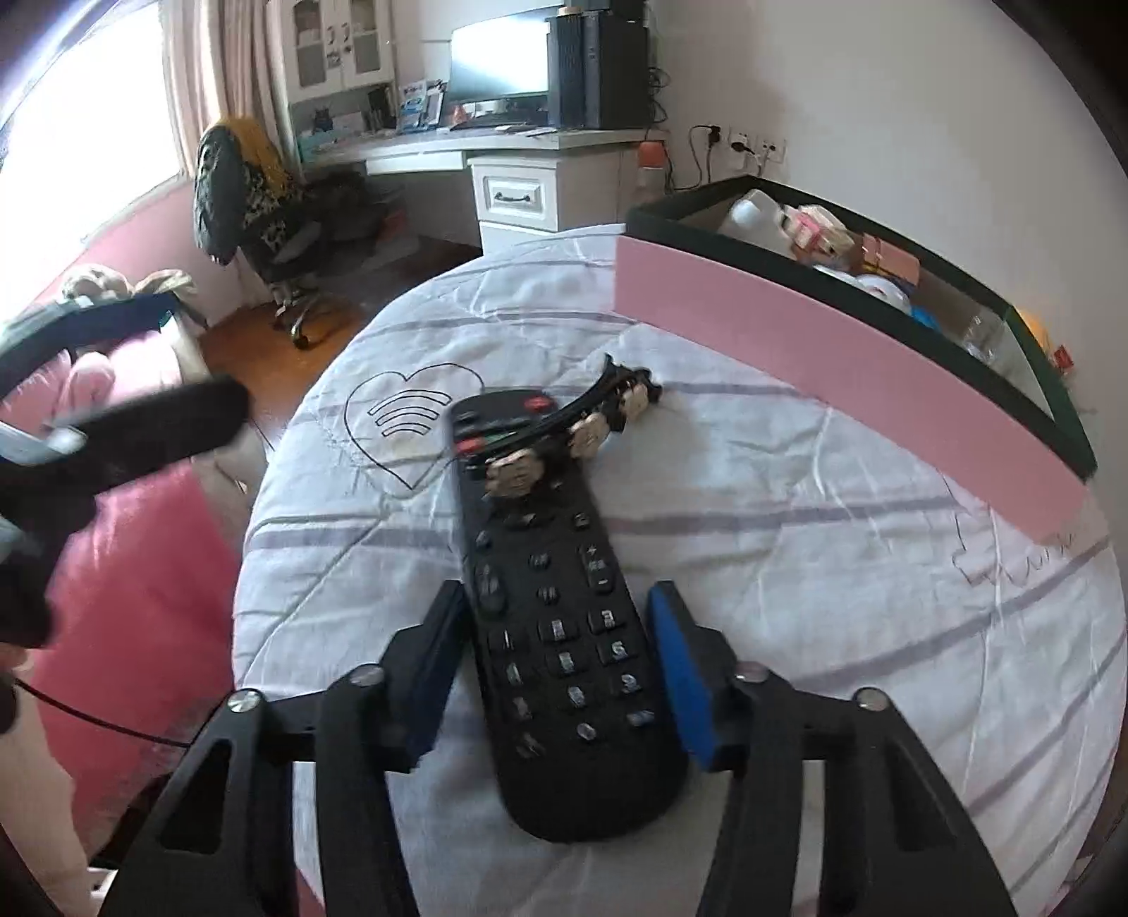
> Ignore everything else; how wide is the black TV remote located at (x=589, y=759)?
41 mm.
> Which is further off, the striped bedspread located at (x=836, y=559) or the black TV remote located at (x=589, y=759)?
The striped bedspread.
